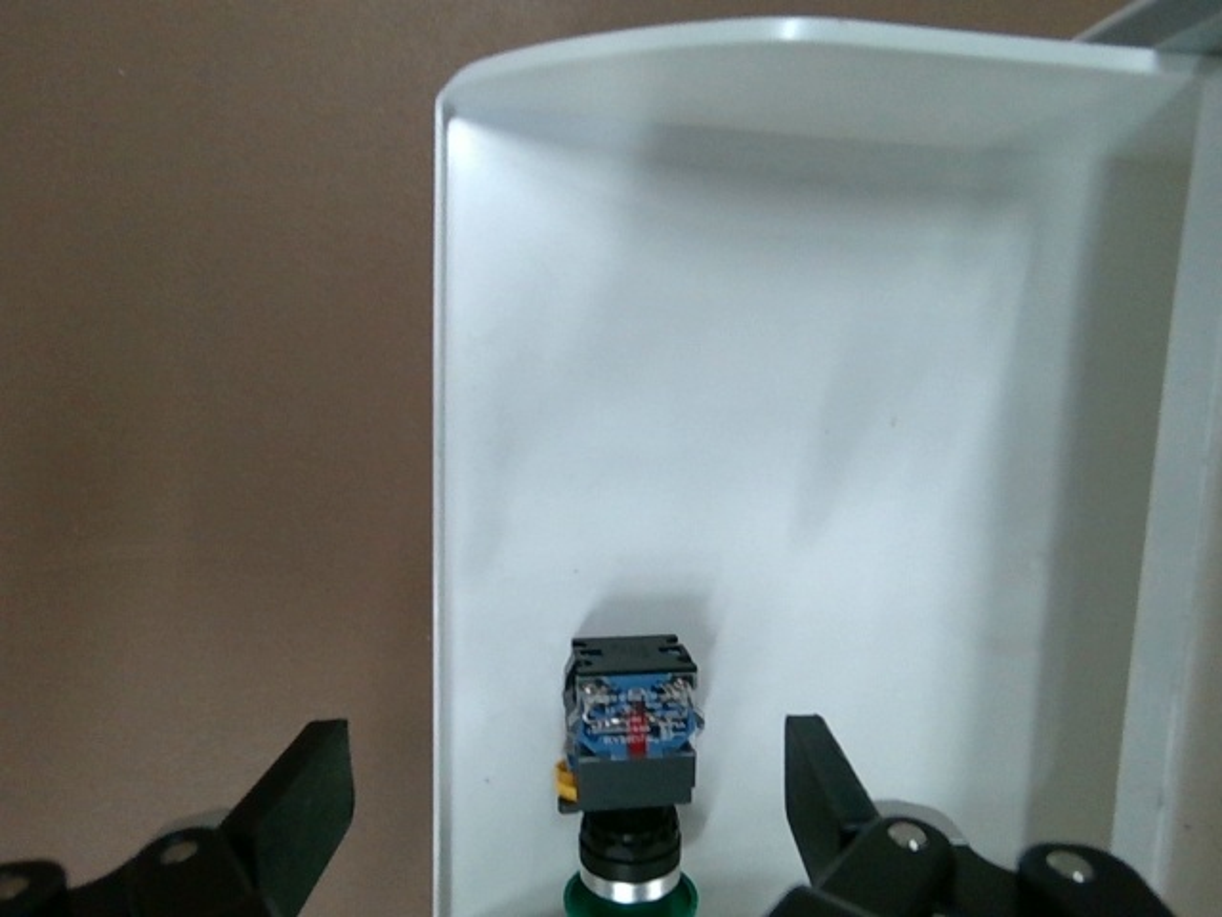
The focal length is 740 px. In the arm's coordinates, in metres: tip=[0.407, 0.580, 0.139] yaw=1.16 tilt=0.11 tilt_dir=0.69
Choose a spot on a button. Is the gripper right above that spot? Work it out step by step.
Button: pixel (632, 738)
Spot straight below the gripper: (557, 631)
Offset right in the image ≈ 0.017 m
Offset up in the image ≈ -0.017 m
Image right, in the arm's axes = (cos(yaw), sin(yaw)) = (cos(1.16), sin(1.16)) = (0.399, 0.917)
Image up, in the arm's axes = (-sin(yaw), cos(yaw)) = (-0.917, 0.399)
Move = offset right · image right + offset up · image up = 0.017 · (0.399, 0.917) + (-0.017) · (-0.917, 0.399) = (0.022, 0.009) m
New position = tip + move = (0.407, 0.580) + (0.022, 0.009) = (0.429, 0.589) m
Length of the move = √(0.022² + 0.009²) = 0.024 m
Lined up (within 0.02 m)? 0.024 ≥ 0.02, so no
